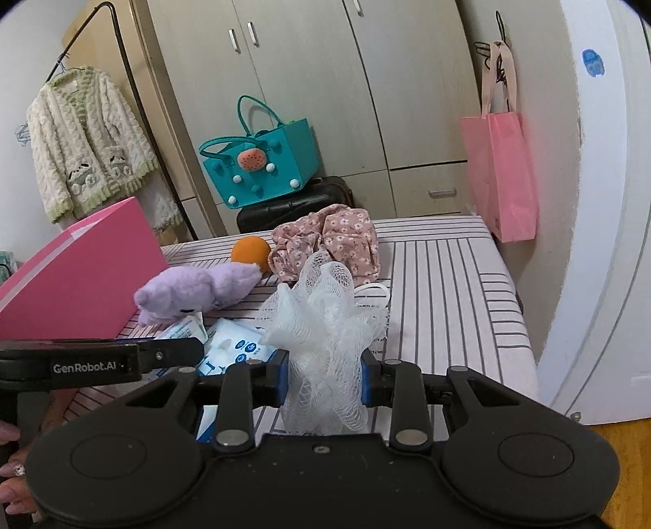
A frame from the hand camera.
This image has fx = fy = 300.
1. Could you check which is nearer to the camera, the striped table at (448, 285) or the point at (556, 347)?
The striped table at (448, 285)
2. What is the direct line distance between the point at (511, 401) and the point at (416, 274)?
Approximately 6.9 inches
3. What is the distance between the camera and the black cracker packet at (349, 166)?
Not in this picture
